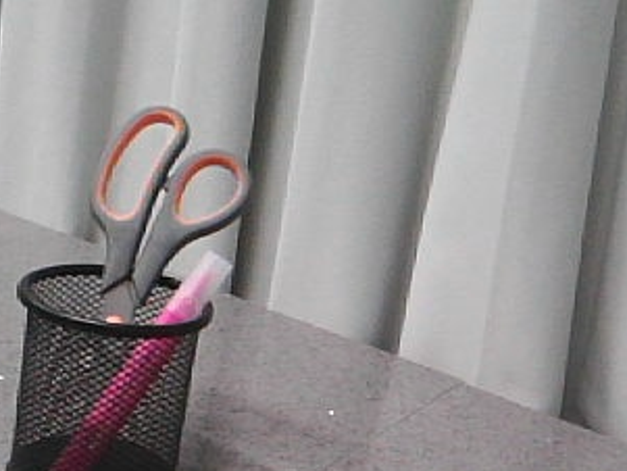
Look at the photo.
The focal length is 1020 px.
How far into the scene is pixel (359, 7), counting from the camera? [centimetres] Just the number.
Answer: 75.9
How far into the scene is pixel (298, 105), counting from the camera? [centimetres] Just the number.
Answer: 82.6
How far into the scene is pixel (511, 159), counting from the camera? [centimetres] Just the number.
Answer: 70.7
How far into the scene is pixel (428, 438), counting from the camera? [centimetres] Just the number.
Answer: 62.8
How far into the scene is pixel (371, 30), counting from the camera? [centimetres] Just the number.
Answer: 76.2
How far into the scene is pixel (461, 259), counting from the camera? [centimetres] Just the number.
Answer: 74.2
